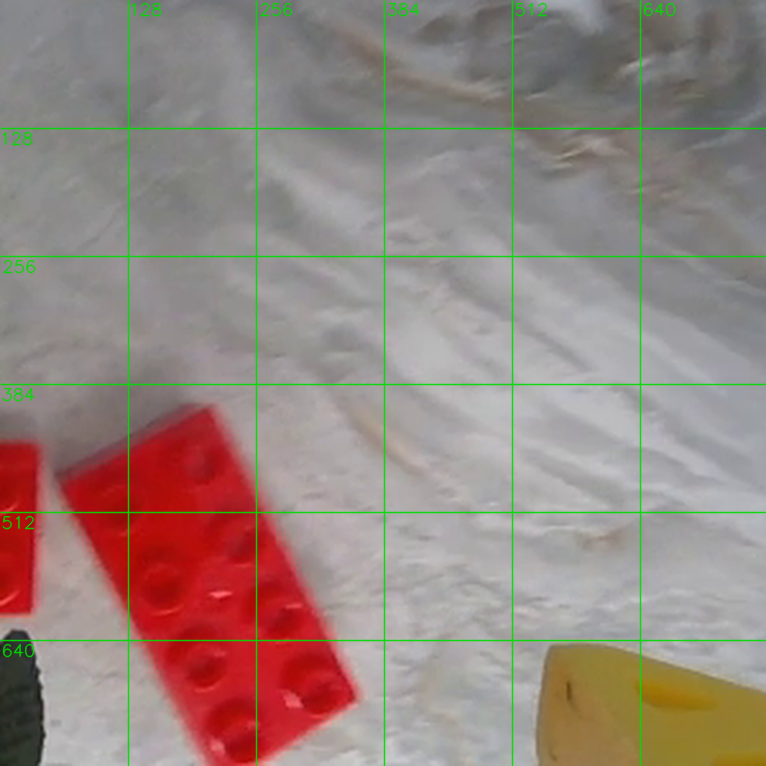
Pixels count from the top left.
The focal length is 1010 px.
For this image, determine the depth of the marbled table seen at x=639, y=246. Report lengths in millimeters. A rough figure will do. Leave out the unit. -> 235
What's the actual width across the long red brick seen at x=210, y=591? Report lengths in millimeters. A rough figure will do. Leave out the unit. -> 31
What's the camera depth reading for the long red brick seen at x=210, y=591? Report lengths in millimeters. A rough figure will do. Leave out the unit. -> 183
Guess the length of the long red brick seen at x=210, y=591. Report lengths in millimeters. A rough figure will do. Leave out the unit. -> 64
